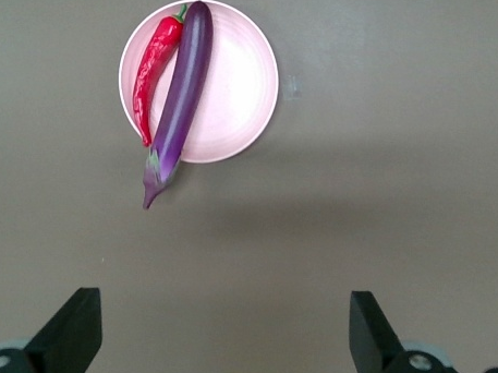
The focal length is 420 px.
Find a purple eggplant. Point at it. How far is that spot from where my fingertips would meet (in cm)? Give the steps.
Where the fingertips would meet: pixel (227, 298), depth ≈ 16.4 cm
Purple eggplant: pixel (191, 68), depth ≈ 49.4 cm
Ahead = object depth - fingertip depth = 49.4 - 16.4 = 33.0 cm
Right of the fingertips ≈ -6.3 cm
Down from the fingertips ≈ -14.5 cm
Straight-line distance = √(ahead² + right² + down²) = √(33.0² + (-6.3)² + (-14.5)²) = 36.6 cm
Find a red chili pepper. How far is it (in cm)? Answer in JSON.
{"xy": [161, 46], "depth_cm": 50.8}
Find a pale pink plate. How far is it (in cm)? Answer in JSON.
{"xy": [240, 95], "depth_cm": 53.2}
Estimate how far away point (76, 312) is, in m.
0.130
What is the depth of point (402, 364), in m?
0.104
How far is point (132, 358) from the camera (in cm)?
59.9
